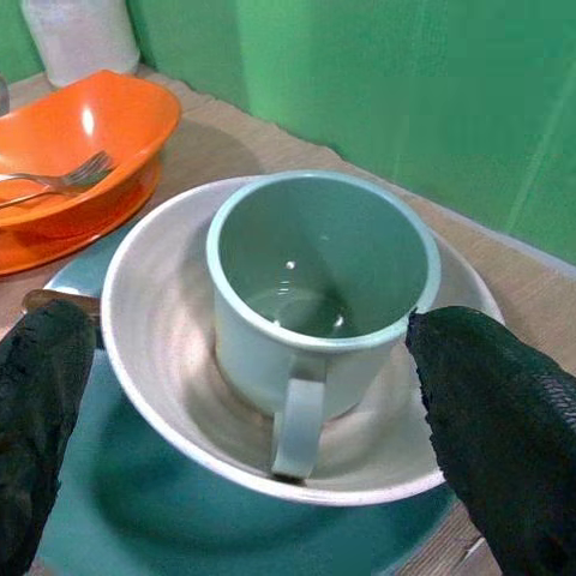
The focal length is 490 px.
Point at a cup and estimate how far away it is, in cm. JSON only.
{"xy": [322, 263], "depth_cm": 22.9}
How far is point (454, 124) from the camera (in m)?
0.274
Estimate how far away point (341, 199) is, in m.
0.201
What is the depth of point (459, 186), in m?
0.294
